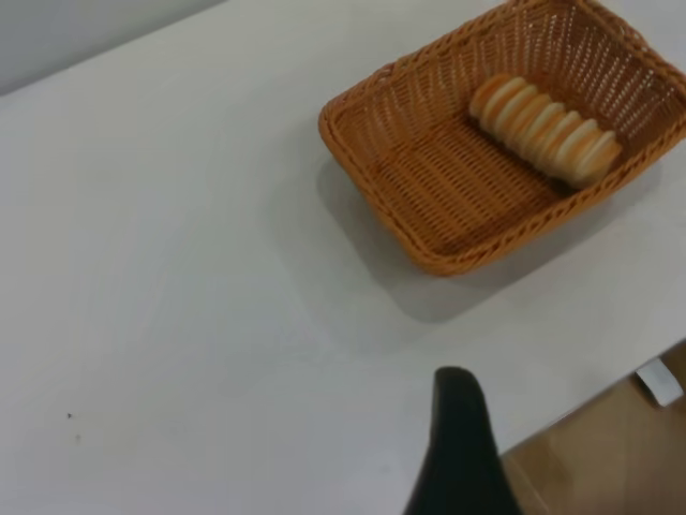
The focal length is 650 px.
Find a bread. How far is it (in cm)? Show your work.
Location: (548, 127)
Opposite edges: (525, 161), (560, 102)
Size in the image = sqrt((560 - 525)**2 + (161 - 102)**2) = 69 px
Real size ~ 6.0 cm
Depth = focal length * real size / size in the image = 650 * 6.0 / 69 = 56.5 cm
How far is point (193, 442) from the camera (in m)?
0.530
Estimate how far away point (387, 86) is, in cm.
59.1
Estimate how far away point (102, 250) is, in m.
0.617
